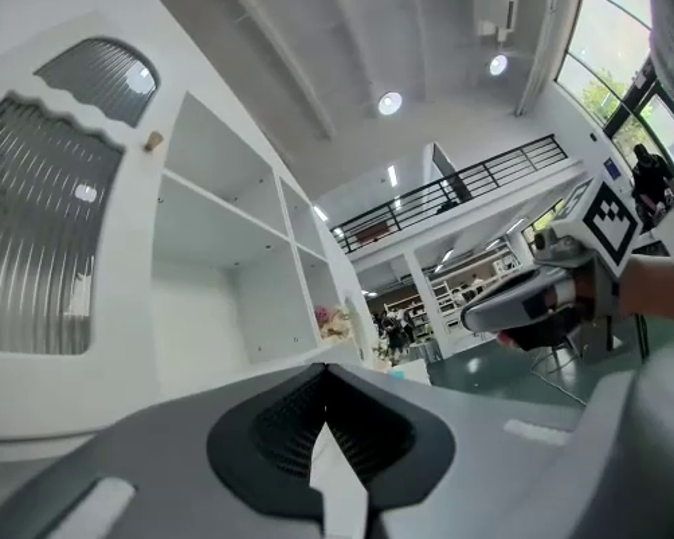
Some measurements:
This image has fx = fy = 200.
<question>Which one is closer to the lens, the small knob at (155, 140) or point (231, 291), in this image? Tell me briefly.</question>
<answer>The small knob at (155, 140), I think.</answer>
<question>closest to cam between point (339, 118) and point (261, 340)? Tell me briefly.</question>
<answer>Should be point (261, 340).</answer>
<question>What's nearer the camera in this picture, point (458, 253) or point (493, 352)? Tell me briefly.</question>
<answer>It's point (493, 352).</answer>
